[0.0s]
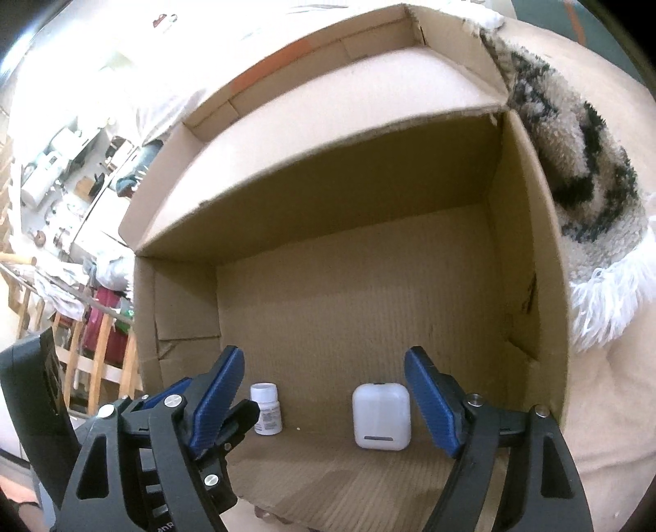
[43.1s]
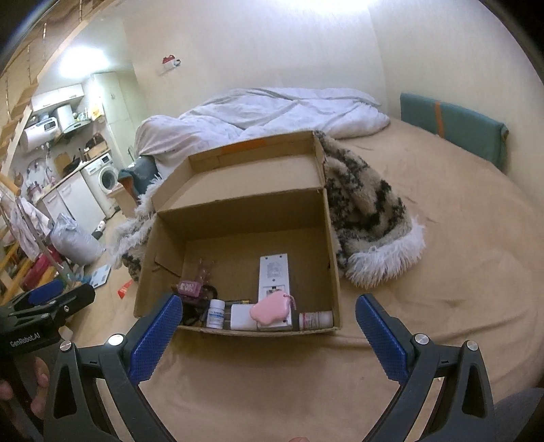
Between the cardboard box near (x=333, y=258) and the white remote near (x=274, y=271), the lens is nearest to the cardboard box.
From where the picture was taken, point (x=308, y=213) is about 32.0 centimetres away.
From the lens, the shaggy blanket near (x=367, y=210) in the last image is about 33.1 centimetres away.
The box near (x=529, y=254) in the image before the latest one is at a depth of 7.9 centimetres.
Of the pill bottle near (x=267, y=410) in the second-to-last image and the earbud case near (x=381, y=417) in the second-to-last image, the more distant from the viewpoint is the pill bottle.
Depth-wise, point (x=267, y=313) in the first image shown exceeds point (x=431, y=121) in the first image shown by 15.7 centimetres.
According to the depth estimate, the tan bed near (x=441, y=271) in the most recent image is 26.8 centimetres from the camera.
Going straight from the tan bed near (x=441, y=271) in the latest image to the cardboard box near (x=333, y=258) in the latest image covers 23.2 centimetres.
